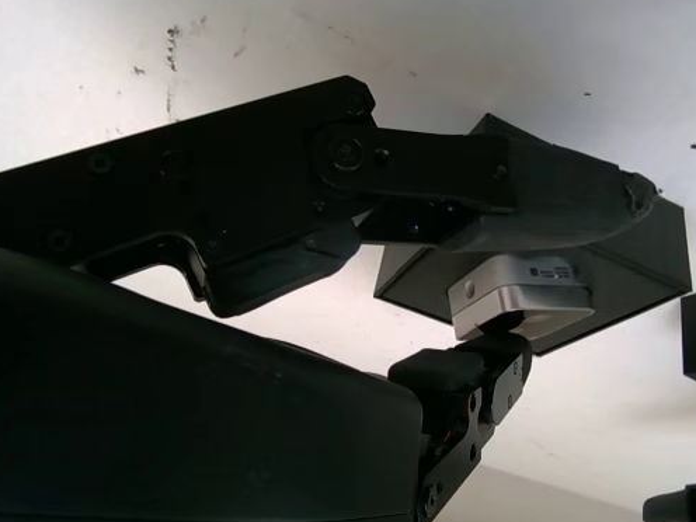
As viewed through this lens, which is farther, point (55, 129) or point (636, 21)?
point (55, 129)

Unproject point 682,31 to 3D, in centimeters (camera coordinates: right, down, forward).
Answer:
(9.1, -6.2, 14.1)

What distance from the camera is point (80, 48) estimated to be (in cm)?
21.3

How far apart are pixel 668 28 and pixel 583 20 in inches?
0.89

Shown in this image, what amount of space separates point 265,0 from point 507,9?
0.074 meters

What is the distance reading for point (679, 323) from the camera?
0.838ft

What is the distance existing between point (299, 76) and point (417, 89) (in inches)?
1.65

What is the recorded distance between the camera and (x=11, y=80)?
24.3 cm

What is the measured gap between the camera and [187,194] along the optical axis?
0.078 m

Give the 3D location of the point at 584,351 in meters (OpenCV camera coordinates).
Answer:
(0.133, 0.051, 0.301)

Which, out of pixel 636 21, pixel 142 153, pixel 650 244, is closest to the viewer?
pixel 142 153

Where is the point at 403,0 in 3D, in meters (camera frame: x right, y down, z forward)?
(0.016, -0.076, 0.158)

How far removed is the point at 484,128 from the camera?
0.184 m

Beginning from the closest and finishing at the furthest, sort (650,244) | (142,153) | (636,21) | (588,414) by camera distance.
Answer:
(142,153) → (636,21) → (650,244) → (588,414)

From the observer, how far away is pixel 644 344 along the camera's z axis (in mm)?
278

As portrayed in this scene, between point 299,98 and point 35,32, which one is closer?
point 299,98

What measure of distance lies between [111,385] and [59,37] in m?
0.201

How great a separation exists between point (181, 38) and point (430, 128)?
0.305ft

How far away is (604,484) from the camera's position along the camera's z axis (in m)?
0.519

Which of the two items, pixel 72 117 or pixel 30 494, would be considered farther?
pixel 72 117

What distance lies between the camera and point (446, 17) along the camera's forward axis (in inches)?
6.24

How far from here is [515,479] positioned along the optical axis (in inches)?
22.80

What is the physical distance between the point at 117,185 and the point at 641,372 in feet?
1.030
